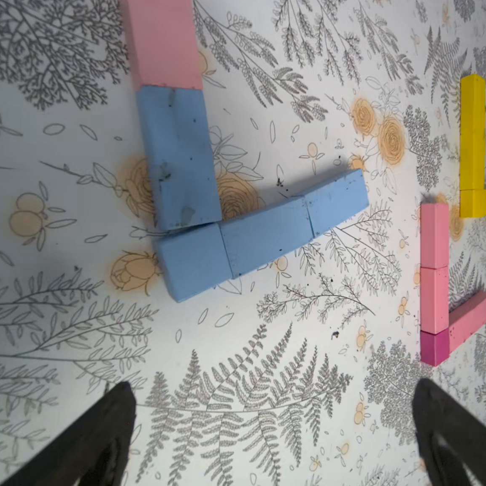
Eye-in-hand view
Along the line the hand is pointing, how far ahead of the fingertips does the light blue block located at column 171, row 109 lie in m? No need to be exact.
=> 0.08 metres
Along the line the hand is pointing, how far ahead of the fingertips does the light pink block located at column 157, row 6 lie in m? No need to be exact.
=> 0.09 metres
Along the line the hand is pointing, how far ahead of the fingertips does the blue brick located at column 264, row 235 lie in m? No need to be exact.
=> 0.08 metres
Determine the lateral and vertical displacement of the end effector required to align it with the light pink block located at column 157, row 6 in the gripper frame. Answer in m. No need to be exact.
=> left: 0.05 metres; up: 0.11 metres
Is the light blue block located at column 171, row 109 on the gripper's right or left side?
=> left
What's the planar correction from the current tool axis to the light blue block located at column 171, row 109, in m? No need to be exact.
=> left: 0.04 metres; up: 0.08 metres
